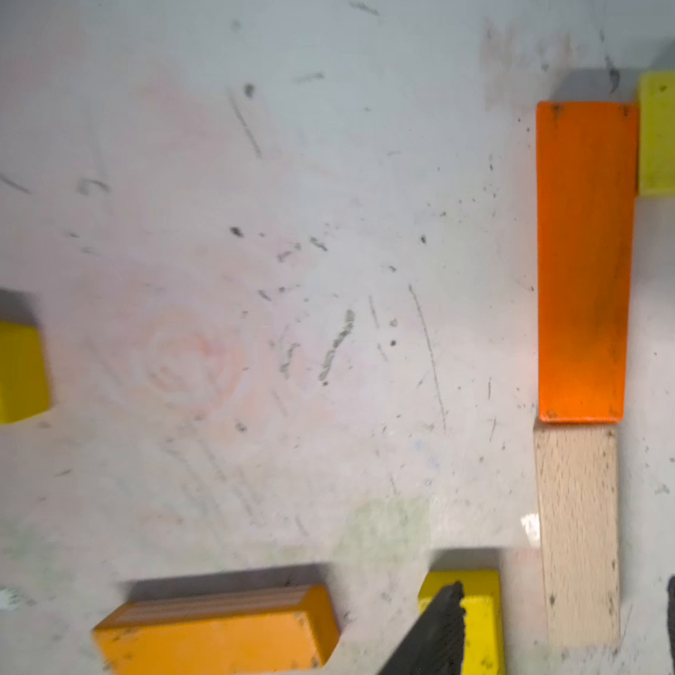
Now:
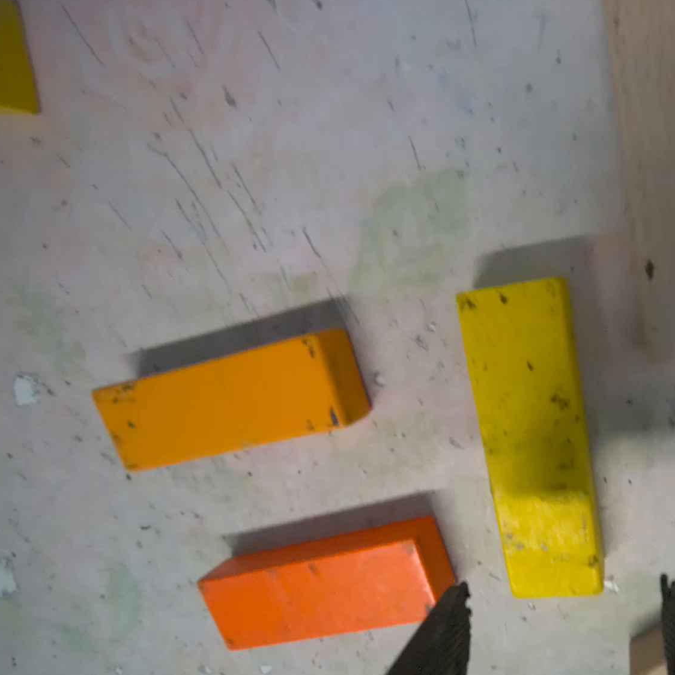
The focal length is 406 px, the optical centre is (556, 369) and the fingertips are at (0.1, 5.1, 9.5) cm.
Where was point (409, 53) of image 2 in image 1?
[394, 424]
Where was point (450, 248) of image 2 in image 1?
[414, 542]
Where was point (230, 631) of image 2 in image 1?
out of view
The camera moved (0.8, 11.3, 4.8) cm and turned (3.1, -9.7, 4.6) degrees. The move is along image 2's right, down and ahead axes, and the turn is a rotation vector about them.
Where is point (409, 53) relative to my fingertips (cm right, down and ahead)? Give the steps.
Match in image 1: (394, 424)
Lens distortion: small
Corrected for the turn = (394, 424) rotated by (-3.1, 9.7, -4.6) degrees = (474, 453)
Shift in y = 453 - 53 = 400 px
Pixels from centre = 453 - 369 = 84 px
Depth = (focal length × move down - pixels from centre × move ahead) / shift = (406 × 11.3 - 84 × 4.8) / 400 = (4587.8 - 403.2) / 400 = 4184.6 / 400 = 10.5 cm
Right of the camera ≈ -3.8 cm
Down from the camera ≈ -7.7 cm
From the fingertips = (right, down, depth) - fingertips = (-3.8, -7.7, 10.5) - (0.1, 5.1, 9.5) = (-3.9, -12.8, 1.0) cm
Between the fingers? no
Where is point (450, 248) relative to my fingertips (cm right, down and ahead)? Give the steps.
Match in image 1: (414, 542)
Lens distortion: small
Corrected for the turn = (414, 542) rotated by (-3.1, 9.7, -4.6) degrees = (500, 569)
Shift in y = 569 - 248 = 321 px
Pixels from centre = 569 - 369 = 200 px
Depth = (focal length × move down - pixels from centre × move ahead) / shift = (406 × 11.3 - 200 × 4.8) / 321 = (4587.8 - 960) / 321 = 3627.8 / 321 = 11.3 cm
Right of the camera ≈ -3.0 cm
Down from the camera ≈ -3.2 cm
From the fingertips = (right, down, depth) - fingertips = (-3.0, -3.2, 11.3) - (0.1, 5.1, 9.5) = (-3.1, -8.3, 1.8) cm
Between the fingers? no
